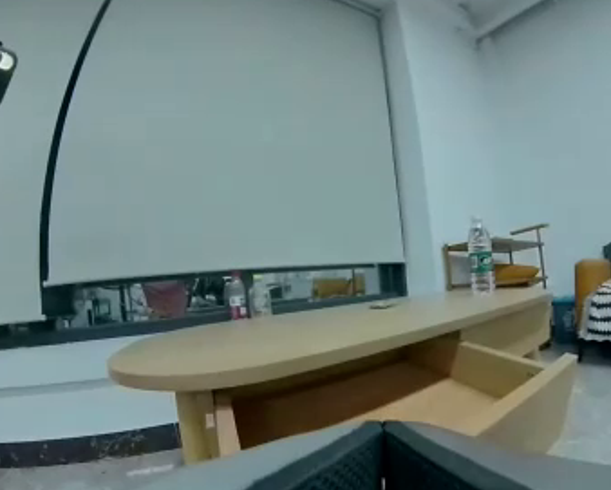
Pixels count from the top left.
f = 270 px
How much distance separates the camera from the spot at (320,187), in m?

1.43 m

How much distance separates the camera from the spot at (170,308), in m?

1.30 m

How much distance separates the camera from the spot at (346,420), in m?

0.29 m

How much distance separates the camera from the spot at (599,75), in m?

1.12 m

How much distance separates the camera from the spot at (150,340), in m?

0.49 m

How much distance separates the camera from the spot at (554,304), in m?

1.26 m

